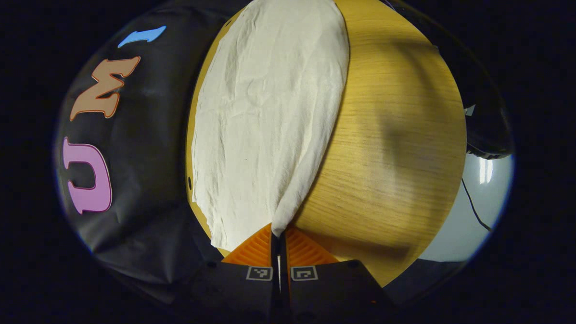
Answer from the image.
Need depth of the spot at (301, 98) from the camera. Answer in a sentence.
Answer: From the viewpoint of this photo, the spot at (301, 98) is 0.107 meters away.
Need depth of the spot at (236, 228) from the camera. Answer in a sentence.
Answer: From the viewpoint of this photo, the spot at (236, 228) is 0.187 meters away.
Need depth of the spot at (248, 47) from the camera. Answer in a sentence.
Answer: From the viewpoint of this photo, the spot at (248, 47) is 0.161 meters away.
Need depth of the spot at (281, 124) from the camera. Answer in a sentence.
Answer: From the viewpoint of this photo, the spot at (281, 124) is 0.123 meters away.
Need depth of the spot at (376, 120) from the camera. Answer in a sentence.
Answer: From the viewpoint of this photo, the spot at (376, 120) is 0.075 meters away.
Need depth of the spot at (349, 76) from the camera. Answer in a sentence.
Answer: From the viewpoint of this photo, the spot at (349, 76) is 0.081 meters away.
